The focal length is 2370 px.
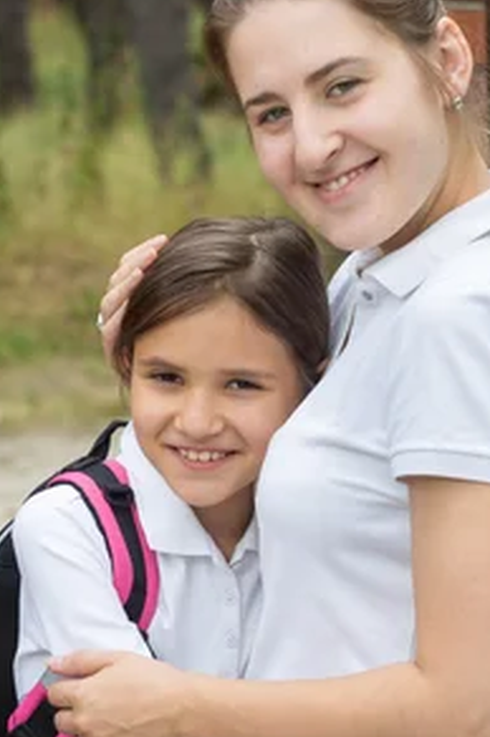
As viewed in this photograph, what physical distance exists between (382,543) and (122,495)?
1.27 feet

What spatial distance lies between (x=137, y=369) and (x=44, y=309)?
37.3 feet

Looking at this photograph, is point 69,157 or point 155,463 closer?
point 155,463

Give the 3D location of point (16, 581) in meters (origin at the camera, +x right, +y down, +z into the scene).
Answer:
(-0.22, 0.21, 2.31)

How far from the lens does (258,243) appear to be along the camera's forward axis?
2.23 m

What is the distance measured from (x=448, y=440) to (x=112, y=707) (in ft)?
1.31

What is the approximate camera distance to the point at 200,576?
7.40 feet

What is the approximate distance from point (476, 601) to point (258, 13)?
1.74ft

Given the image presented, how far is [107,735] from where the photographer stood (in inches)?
80.1

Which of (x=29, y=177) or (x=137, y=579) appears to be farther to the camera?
(x=29, y=177)

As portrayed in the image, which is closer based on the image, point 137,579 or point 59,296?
point 137,579

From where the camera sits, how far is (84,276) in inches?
553

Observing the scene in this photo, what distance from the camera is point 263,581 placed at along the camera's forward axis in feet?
6.73

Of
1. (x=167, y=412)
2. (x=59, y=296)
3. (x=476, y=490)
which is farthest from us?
(x=59, y=296)

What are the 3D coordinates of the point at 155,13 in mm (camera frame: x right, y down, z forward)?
(-566, -2232, 15048)

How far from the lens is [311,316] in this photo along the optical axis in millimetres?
2223

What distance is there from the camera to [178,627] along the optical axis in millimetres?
2240

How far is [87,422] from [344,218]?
9.33m

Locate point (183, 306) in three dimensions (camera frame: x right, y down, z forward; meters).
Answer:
(-0.06, -0.06, 2.21)

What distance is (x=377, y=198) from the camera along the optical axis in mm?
1986

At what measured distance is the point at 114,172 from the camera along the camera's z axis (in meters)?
15.2

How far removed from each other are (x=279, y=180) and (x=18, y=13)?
16.5m

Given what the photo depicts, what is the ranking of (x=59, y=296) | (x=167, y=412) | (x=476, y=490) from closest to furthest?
(x=476, y=490)
(x=167, y=412)
(x=59, y=296)
